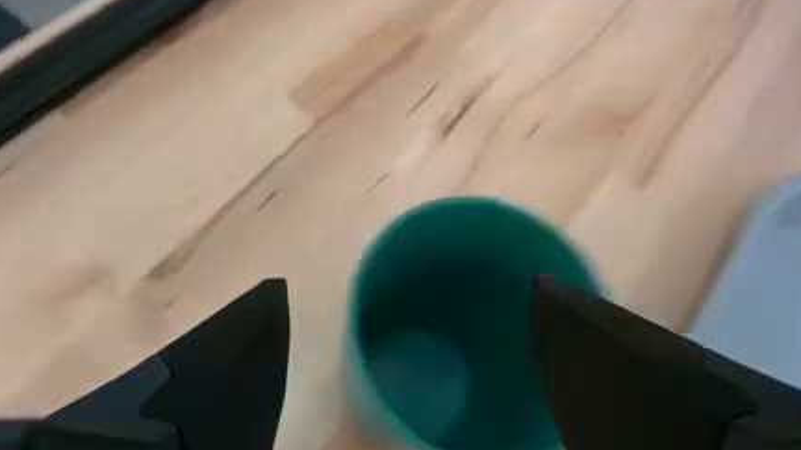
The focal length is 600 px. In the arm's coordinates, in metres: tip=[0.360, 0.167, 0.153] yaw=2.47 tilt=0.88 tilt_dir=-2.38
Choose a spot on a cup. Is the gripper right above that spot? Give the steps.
Cup: at (440, 369)
Where the gripper would land: (314, 436)
Error right in the picture ≈ 0.054 m
Error up in the picture ≈ 0.027 m
Picture right, in the arm's axes = (cos(yaw), sin(yaw)) = (cos(2.47), sin(2.47)) = (-0.783, 0.622)
Picture up, in the arm's axes = (-sin(yaw), cos(yaw)) = (-0.622, -0.783)
Move = error right * picture right + error up * picture up = 0.054 * (-0.783, 0.622) + 0.027 * (-0.622, -0.783) = (-0.059, 0.012) m
Goal = tip + move = (0.360, 0.167) + (-0.059, 0.012) = (0.301, 0.179) m
Length of the move = sqrt((-0.059)^2 + 0.012^2) = 0.060 m
Lined up (within 0.02 m)? 0.060 >= 0.02, so no
